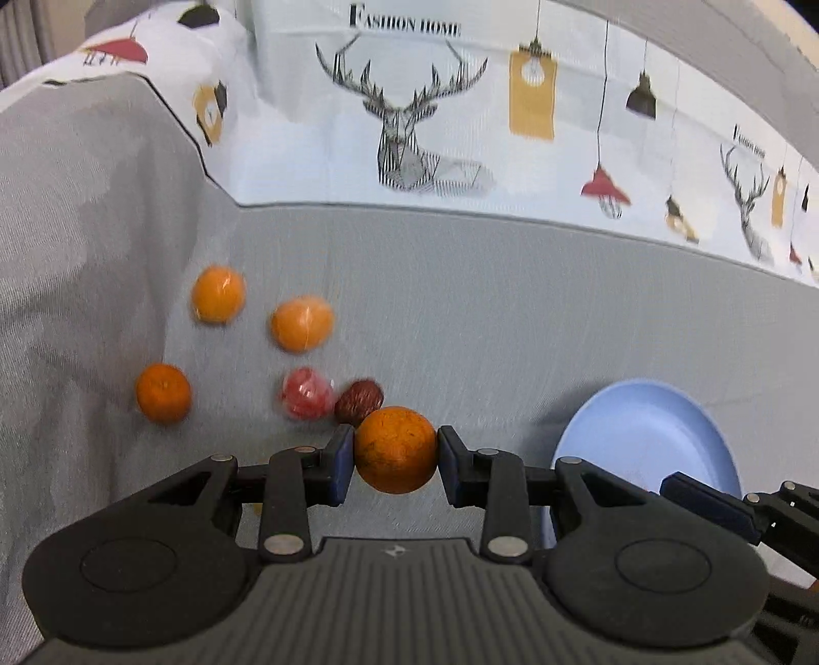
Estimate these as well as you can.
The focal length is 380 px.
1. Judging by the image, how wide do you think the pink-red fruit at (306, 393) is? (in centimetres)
about 3.0 cm
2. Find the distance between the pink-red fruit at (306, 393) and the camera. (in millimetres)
about 207 mm
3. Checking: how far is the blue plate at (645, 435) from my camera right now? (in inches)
about 9.3 in
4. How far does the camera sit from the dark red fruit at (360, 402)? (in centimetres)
about 21.8 cm
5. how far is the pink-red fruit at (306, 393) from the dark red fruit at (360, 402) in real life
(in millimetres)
about 32 mm
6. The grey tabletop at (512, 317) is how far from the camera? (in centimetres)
about 28.6 cm
